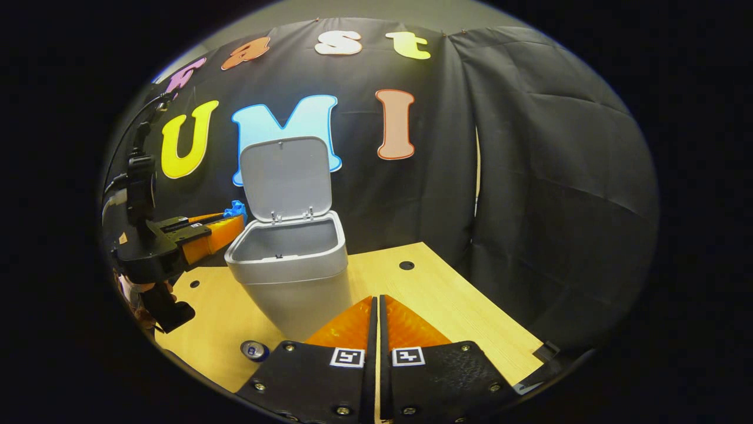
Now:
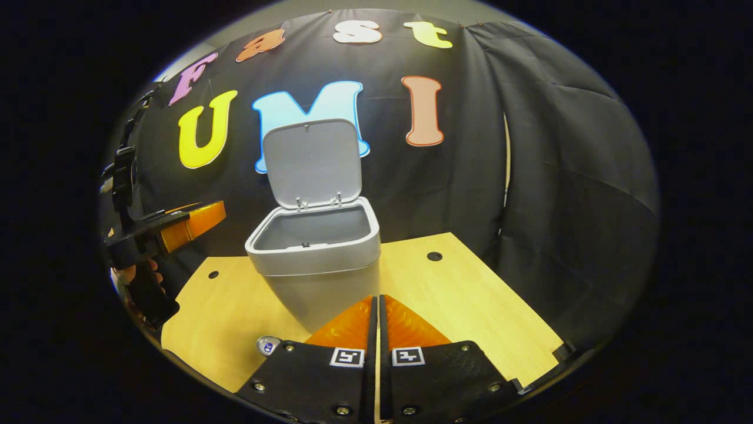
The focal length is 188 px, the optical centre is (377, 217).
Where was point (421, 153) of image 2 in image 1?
[392, 166]
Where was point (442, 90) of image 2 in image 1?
[414, 103]
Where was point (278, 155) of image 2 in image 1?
[254, 170]
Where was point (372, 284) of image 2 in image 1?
[342, 292]
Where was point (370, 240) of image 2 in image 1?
[337, 251]
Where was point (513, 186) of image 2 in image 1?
[484, 196]
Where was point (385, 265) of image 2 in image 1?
[357, 274]
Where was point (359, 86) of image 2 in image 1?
[334, 100]
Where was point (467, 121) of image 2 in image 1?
[438, 133]
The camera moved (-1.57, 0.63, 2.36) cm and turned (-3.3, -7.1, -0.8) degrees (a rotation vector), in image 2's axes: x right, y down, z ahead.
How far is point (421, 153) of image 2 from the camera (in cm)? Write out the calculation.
In image 1: (392, 166)
Lens distortion: too large to triangulate
Depth: about 58.2 cm
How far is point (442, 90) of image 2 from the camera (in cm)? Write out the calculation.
In image 1: (414, 103)
Lens distortion: too large to triangulate
Depth: about 48.2 cm
